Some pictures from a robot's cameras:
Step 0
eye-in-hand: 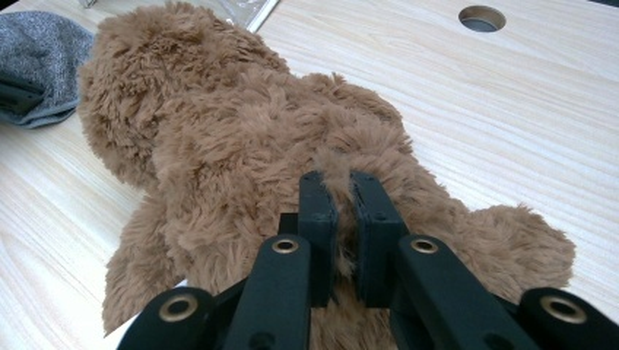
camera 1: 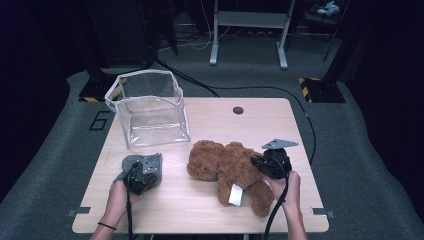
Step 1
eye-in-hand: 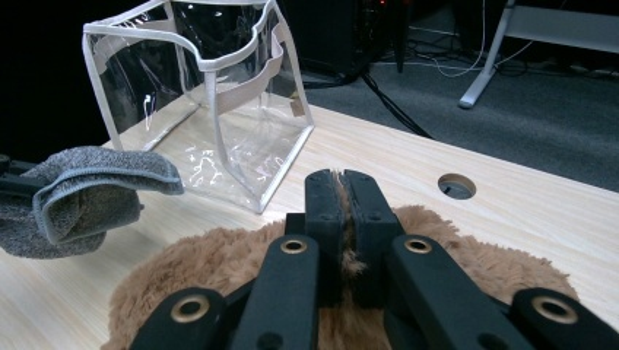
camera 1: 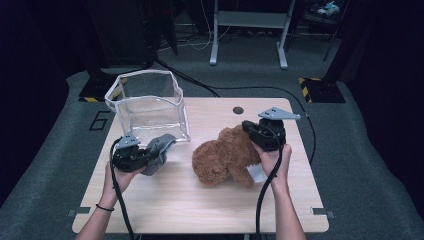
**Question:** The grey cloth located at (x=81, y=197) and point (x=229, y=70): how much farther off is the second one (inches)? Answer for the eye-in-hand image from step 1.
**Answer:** The depth of point (x=229, y=70) minus the depth of the grey cloth located at (x=81, y=197) comes out to 1.9 in.

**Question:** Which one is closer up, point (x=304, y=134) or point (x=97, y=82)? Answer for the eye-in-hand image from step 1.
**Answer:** In the comparison between point (x=304, y=134) and point (x=97, y=82), the closer to the camera is point (x=97, y=82).

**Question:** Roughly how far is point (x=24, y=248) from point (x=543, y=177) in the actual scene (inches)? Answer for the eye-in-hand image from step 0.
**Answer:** Point (x=543, y=177) lies at a distance from point (x=24, y=248) of about 16.2 in.

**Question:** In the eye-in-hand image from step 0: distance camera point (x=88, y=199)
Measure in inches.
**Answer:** In camera coordinates, point (x=88, y=199) has a depth of 10.5 in.

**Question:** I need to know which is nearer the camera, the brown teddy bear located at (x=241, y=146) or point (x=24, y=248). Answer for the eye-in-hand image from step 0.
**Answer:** Comparing the brown teddy bear located at (x=241, y=146) with point (x=24, y=248), the nearer to the camera is the brown teddy bear located at (x=241, y=146).

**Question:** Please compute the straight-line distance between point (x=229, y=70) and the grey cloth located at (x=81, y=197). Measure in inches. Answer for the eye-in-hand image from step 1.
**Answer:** The distance of point (x=229, y=70) from the grey cloth located at (x=81, y=197) is about 7.1 in.

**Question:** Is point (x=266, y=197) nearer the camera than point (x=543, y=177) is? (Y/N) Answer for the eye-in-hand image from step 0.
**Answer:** Y

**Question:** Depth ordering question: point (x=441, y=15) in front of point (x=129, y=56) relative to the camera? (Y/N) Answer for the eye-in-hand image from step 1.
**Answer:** N

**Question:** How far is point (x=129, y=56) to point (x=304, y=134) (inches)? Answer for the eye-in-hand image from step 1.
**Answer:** The distance of point (x=129, y=56) from point (x=304, y=134) is about 11.0 in.

